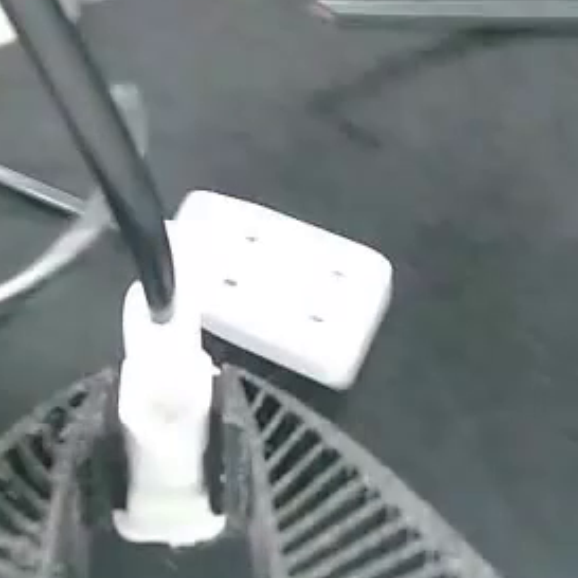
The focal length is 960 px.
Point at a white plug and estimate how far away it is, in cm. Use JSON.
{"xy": [164, 462], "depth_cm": 12.9}
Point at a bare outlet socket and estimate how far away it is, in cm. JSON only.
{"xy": [282, 286], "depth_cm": 22.1}
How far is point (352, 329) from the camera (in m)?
0.22
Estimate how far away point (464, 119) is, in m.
0.25
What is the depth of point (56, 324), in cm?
24.1
